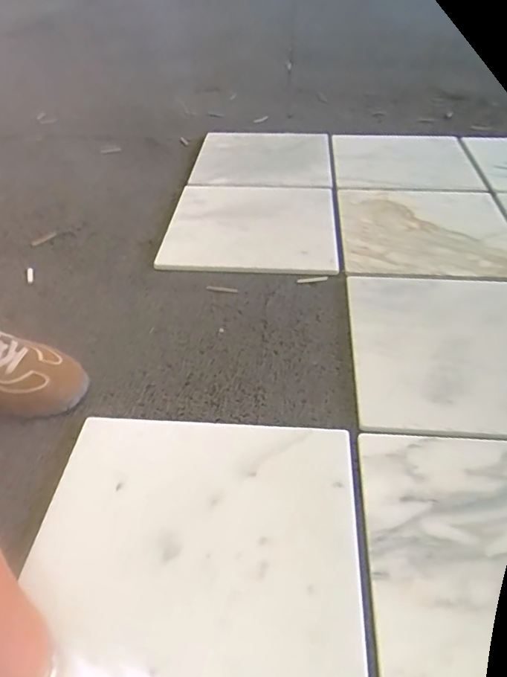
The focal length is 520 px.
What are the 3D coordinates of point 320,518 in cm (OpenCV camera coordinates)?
(6.5, 17.7, 50.8)

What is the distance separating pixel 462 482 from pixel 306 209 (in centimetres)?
58.8

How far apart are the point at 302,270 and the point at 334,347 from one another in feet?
0.596

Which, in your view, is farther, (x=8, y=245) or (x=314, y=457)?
(x=8, y=245)

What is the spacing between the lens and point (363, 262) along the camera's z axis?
851mm

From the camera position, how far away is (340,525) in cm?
50.4

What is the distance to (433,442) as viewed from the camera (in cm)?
57.9

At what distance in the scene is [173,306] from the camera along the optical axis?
777 millimetres

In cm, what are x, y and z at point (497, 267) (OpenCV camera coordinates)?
(39.9, -11.6, 84.6)

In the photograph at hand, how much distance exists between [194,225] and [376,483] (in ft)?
1.880

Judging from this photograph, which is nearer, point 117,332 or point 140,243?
point 117,332

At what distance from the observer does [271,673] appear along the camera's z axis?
0.408 meters

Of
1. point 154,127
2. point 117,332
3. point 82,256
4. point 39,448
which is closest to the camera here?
point 39,448

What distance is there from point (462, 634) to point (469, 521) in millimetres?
111

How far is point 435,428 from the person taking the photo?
59.0 cm

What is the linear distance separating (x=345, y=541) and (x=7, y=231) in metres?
0.766

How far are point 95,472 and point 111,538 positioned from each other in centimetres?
7.8

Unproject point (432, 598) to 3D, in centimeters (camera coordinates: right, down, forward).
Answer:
(15.4, 22.3, 44.5)

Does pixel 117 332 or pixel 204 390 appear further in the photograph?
pixel 117 332

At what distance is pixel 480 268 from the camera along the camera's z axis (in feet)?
2.767

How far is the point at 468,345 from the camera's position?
69.9 cm

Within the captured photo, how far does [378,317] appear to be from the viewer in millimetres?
747

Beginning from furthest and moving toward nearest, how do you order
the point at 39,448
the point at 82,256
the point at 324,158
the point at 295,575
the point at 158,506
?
the point at 324,158 → the point at 82,256 → the point at 39,448 → the point at 158,506 → the point at 295,575
